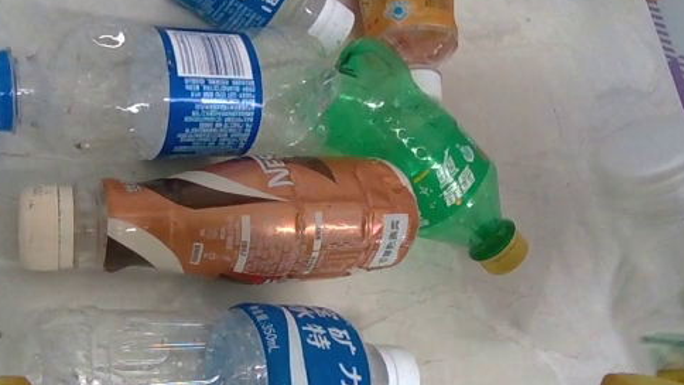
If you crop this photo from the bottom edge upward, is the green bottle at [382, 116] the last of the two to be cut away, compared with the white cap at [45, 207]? yes
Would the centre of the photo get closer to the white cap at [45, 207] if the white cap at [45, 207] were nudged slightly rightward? yes
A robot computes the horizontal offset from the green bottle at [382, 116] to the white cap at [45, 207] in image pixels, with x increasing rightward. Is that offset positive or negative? negative
